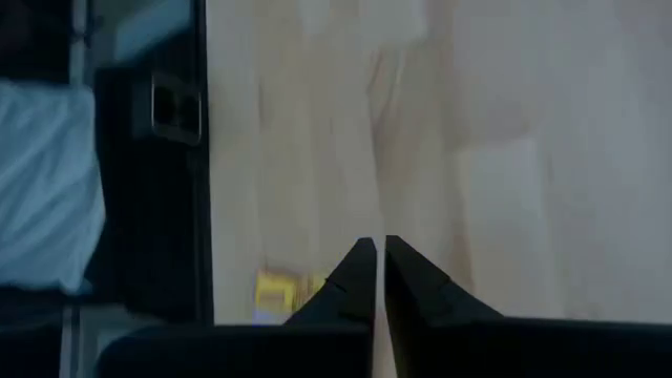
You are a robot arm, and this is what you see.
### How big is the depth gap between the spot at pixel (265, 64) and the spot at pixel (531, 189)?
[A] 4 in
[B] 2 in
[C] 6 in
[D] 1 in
[A]

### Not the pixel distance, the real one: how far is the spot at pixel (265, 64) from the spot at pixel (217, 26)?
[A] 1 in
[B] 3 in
[B]

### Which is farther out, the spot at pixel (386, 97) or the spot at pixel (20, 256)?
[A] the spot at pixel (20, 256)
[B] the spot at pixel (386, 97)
[A]

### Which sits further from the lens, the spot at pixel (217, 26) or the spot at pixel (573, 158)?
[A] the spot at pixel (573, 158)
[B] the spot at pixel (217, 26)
[B]

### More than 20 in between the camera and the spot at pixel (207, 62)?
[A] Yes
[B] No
[B]

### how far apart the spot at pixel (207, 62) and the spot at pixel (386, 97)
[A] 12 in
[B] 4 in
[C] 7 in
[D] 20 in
[C]

